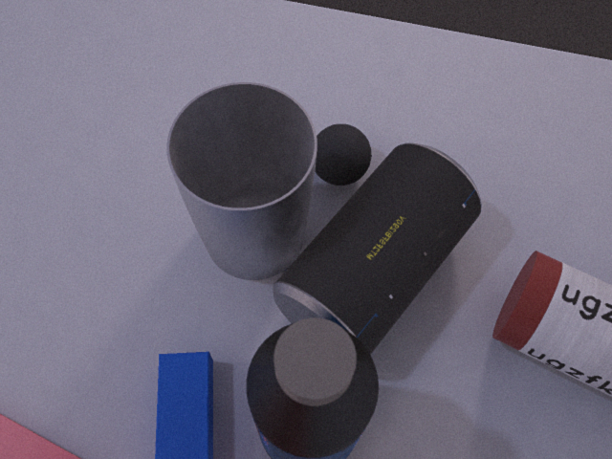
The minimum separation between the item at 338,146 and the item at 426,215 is 0.010 metres.
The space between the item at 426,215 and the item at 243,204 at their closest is 0.007 metres.
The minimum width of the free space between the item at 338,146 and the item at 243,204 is 0.019 metres.
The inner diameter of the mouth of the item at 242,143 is 0.072 metres.
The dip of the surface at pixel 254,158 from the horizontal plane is 87°.
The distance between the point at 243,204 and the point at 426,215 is 0.128 metres.
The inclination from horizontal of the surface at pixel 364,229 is 15°.
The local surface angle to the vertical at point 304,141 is 2°.
